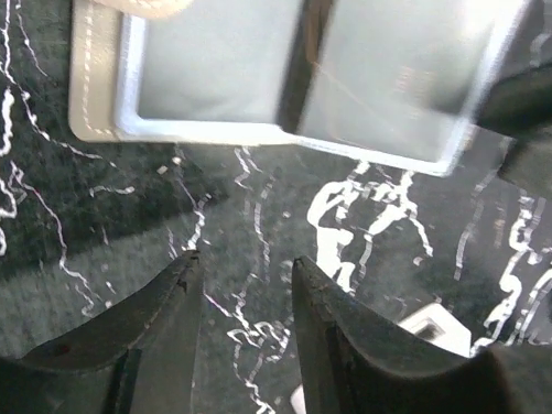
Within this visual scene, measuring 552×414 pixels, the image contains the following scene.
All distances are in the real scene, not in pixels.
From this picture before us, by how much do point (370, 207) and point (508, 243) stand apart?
122 millimetres

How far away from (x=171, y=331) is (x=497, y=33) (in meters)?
0.144

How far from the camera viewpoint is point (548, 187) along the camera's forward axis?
0.123 meters

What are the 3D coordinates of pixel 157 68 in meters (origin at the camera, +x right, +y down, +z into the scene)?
(-0.032, -0.037, 0.127)

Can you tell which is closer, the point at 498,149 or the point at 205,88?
the point at 205,88

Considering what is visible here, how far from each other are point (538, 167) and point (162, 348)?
98 millimetres

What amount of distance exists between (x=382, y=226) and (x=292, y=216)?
5.2 centimetres

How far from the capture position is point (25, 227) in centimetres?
13.8

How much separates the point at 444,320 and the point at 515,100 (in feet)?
0.528

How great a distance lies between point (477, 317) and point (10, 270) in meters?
0.278

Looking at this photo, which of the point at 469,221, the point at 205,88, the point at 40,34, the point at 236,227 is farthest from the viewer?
the point at 469,221

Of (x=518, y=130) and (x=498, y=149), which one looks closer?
(x=518, y=130)

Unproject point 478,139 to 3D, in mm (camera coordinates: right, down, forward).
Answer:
(91, -31, 218)

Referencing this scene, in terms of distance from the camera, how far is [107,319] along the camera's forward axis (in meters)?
0.091

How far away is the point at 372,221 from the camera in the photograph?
0.698ft

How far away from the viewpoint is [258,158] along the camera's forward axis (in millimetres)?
166

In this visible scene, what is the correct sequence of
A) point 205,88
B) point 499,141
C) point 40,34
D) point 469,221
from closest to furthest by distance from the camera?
1. point 40,34
2. point 205,88
3. point 499,141
4. point 469,221

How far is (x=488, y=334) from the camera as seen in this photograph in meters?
0.337

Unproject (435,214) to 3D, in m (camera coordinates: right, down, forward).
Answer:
(0.077, 0.003, 0.233)

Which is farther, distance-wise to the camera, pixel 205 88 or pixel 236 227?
pixel 236 227

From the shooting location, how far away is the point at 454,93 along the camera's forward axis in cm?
16.9

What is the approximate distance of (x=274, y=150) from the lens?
16.7 centimetres

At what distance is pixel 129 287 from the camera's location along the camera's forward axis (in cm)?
16.8
